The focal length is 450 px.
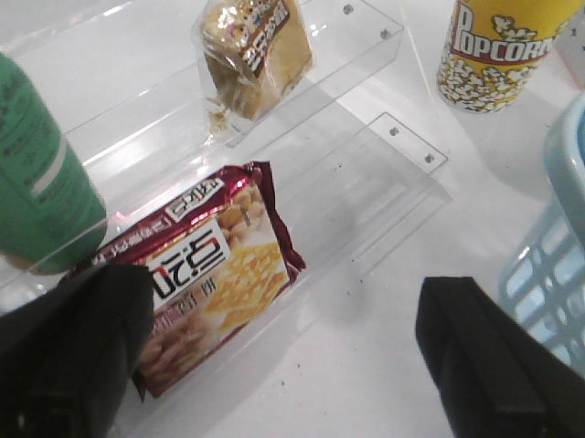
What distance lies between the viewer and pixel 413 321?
36.0cm

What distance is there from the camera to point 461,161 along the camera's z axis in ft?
1.467

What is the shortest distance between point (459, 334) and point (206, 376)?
28.9 centimetres

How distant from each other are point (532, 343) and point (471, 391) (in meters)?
0.016

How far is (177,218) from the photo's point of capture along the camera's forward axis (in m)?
0.270

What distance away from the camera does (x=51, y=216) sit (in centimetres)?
23.7

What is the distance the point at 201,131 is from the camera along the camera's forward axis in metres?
0.464

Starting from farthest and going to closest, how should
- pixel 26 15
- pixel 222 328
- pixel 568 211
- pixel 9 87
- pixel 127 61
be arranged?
pixel 26 15
pixel 127 61
pixel 222 328
pixel 568 211
pixel 9 87

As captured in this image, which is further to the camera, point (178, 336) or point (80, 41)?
point (80, 41)

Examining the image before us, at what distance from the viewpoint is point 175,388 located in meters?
0.331

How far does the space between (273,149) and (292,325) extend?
18.2 centimetres

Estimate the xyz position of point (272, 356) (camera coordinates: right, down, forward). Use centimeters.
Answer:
(-1.6, 12.1, 34.5)

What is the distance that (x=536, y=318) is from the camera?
30.5 centimetres

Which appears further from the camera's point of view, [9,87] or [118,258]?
[118,258]

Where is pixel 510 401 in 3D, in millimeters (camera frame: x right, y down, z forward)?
(34, 31, 70)

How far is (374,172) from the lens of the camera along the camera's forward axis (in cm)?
44.0

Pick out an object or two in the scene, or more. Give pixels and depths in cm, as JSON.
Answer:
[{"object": "bread", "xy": [257, 51], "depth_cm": 28.0}, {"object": "maroon-edged cracker packet", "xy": [210, 275], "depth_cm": 28.6}, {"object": "green can", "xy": [36, 173], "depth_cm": 21.4}]

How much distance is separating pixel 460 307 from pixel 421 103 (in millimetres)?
428
